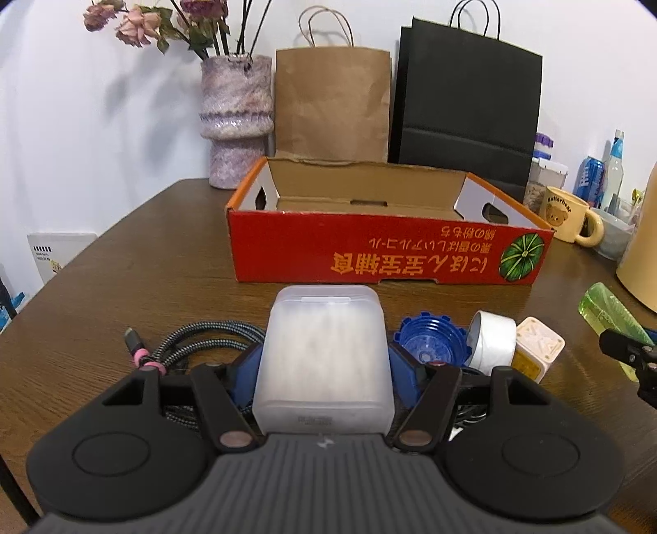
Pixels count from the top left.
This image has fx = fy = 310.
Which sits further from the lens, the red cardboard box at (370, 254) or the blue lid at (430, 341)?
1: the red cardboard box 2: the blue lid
1
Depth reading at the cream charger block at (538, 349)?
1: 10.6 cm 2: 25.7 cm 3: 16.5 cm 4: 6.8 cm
3
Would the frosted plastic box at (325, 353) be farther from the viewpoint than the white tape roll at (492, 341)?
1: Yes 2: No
2
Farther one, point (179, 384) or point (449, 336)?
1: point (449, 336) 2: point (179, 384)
1
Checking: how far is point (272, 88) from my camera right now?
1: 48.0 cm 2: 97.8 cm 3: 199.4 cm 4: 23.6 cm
1
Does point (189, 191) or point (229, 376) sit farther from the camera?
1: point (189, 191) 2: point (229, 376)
1
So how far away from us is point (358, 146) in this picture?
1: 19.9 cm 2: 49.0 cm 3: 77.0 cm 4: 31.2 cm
2
